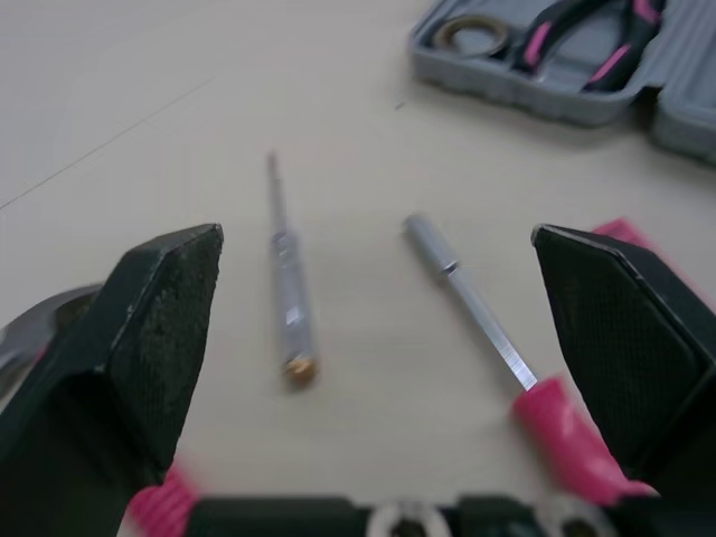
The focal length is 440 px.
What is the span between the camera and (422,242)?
202mm

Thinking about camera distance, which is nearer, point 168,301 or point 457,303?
point 168,301

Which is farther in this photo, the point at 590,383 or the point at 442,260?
the point at 442,260

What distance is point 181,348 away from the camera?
0.073 m

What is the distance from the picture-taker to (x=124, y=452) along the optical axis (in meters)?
0.062

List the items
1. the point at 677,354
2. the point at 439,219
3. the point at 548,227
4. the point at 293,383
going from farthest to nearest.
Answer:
1. the point at 439,219
2. the point at 293,383
3. the point at 548,227
4. the point at 677,354

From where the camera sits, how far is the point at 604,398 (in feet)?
0.238

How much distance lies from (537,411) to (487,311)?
0.044m

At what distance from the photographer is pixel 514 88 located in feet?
0.800

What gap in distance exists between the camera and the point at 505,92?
9.75 inches

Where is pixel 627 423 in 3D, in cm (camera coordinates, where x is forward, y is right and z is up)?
(6.7, 4.2, -2.4)

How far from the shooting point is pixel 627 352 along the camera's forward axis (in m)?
0.067

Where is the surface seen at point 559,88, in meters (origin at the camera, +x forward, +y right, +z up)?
(0.227, 0.106, 0.094)

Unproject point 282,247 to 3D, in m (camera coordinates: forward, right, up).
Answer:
(0.215, -0.037, 0.010)

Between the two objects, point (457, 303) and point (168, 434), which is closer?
point (168, 434)

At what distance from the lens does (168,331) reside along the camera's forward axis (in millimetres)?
68

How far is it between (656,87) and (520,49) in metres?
0.074

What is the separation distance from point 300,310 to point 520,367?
0.302 feet

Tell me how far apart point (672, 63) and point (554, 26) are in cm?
6.7

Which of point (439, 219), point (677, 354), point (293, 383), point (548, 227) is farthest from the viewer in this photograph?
point (439, 219)

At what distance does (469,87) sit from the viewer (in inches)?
10.17

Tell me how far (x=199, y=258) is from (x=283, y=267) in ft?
0.401

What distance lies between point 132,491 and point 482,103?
250 millimetres
